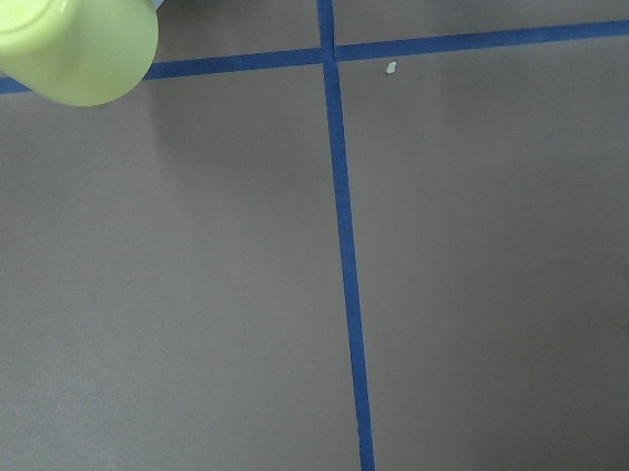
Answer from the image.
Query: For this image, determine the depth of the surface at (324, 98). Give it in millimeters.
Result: 337 mm
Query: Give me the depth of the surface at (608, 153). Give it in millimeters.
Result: 351 mm
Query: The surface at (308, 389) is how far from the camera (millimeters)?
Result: 363 mm
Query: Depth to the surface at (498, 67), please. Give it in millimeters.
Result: 340 mm
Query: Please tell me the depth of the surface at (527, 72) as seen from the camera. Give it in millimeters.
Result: 342 mm
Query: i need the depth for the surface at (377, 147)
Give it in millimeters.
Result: 343 mm
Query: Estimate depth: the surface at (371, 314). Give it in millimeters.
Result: 358 mm
